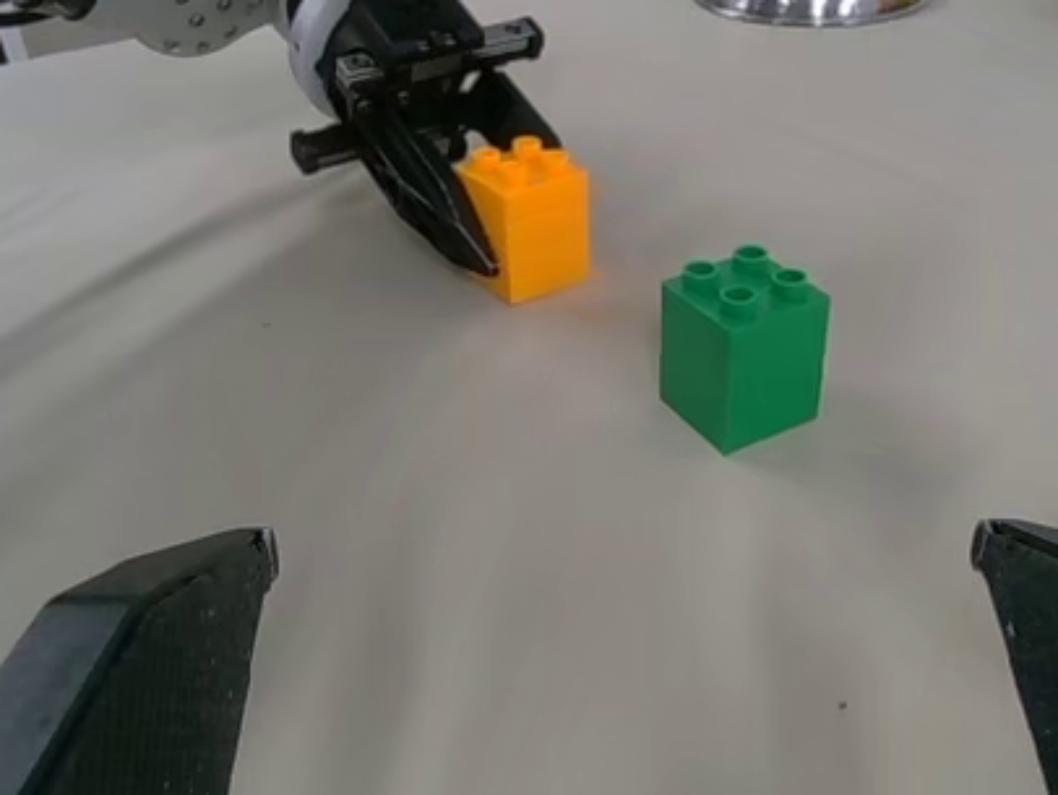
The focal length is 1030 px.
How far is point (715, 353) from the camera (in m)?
0.264
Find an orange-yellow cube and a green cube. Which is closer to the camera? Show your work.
Orange-yellow cube: at (530, 194), depth ≈ 32.2 cm
Green cube: at (743, 321), depth ≈ 25.9 cm
Depths: 25.9 < 32.2
Closer: green cube
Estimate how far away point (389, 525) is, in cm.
26.0
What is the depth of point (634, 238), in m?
0.376
